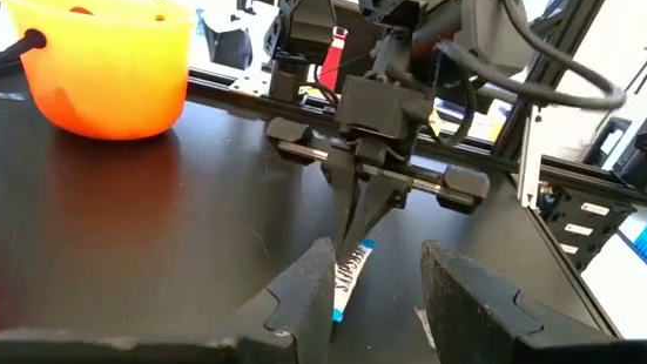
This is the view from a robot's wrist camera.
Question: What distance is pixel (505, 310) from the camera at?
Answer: That's 6.4 cm.

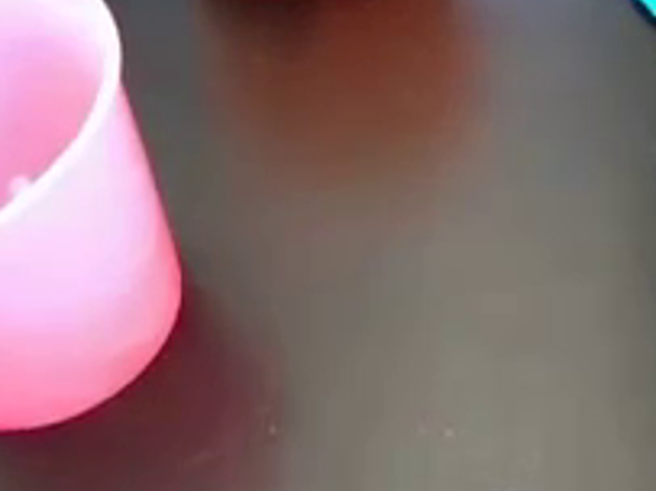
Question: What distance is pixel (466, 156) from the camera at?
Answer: That's 46.4 cm.

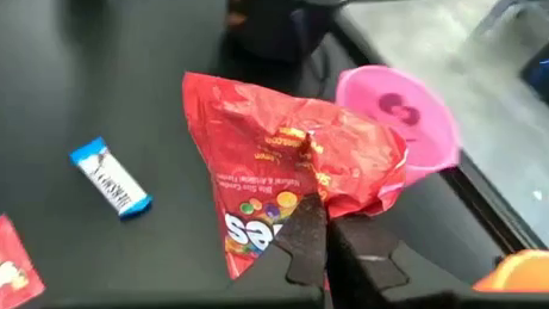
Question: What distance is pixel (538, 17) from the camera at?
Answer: That's 308.6 cm.

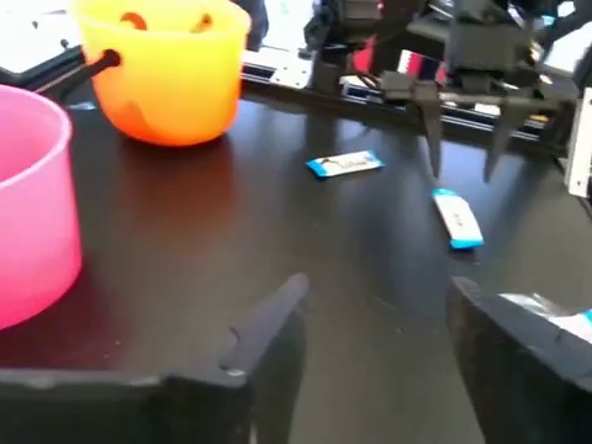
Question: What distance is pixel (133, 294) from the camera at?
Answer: That's 31.8 cm.

